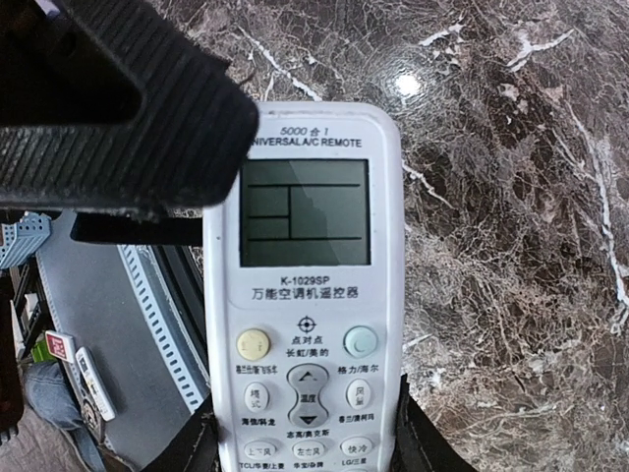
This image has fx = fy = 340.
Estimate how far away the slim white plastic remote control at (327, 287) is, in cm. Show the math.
Real size ≈ 4.6 cm
Endpoints: (205, 287), (403, 287)
Size in pixels = 403 - 205 = 198 px
Depth = focal length × real size / size in pixels = 340 × 4.6 / 198 = 7.9 cm
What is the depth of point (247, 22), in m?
0.302
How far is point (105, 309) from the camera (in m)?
0.444
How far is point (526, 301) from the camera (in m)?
0.202
